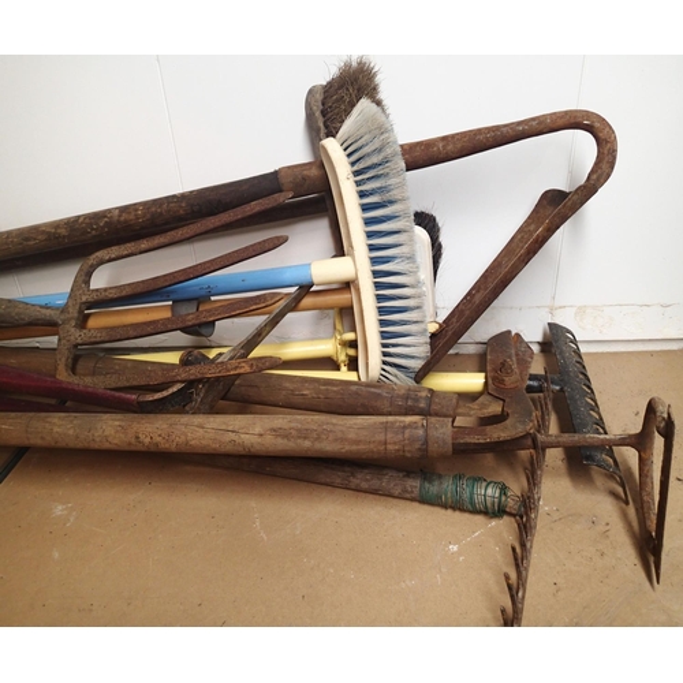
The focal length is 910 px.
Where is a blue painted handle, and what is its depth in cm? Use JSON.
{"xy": [200, 288], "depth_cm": 107.4}
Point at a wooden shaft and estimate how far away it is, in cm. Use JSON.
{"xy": [321, 471], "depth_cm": 101.6}
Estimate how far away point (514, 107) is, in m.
1.089
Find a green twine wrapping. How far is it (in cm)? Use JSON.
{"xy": [465, 493], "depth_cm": 97.4}
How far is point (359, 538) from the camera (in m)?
0.971
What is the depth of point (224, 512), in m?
1.012
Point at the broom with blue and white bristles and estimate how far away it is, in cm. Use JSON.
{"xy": [366, 250], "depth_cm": 101.6}
